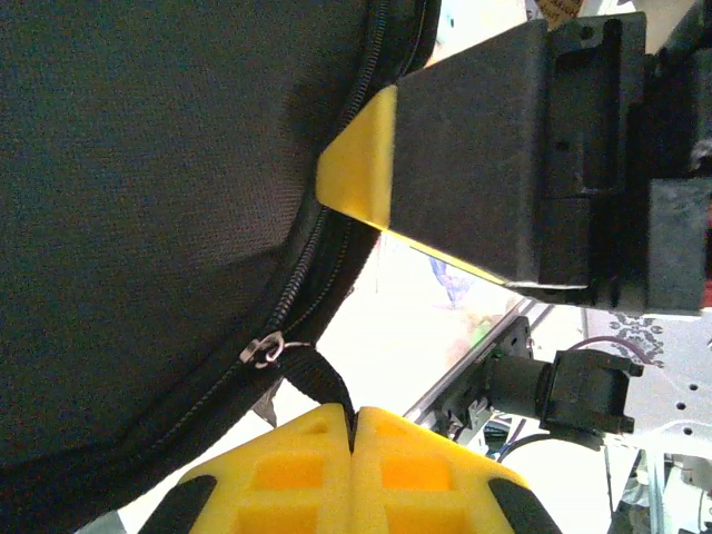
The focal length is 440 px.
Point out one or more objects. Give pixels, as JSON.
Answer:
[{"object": "metal slider", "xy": [265, 352]}]

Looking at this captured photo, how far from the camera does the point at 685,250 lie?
0.073m

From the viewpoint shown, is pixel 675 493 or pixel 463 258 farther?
pixel 675 493

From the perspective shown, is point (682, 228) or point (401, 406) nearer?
point (682, 228)

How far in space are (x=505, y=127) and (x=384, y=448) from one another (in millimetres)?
74

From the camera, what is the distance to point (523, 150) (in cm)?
9.7

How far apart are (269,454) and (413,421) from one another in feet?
1.163

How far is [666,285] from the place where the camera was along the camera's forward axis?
7.4 cm

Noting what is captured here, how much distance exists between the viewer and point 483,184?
101mm

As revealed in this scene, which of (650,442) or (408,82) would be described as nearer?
(408,82)

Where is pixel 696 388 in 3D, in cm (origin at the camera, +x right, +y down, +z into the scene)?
(28.4, 9.6, 35.2)

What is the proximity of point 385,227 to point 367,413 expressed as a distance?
4.7 centimetres

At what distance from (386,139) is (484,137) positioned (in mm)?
24

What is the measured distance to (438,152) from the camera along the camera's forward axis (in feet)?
0.348

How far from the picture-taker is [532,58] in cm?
9.8

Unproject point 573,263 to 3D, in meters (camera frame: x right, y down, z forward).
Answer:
(0.050, -0.002, 0.097)

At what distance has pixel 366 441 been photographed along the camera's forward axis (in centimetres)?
7.5

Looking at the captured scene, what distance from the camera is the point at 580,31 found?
9.8cm
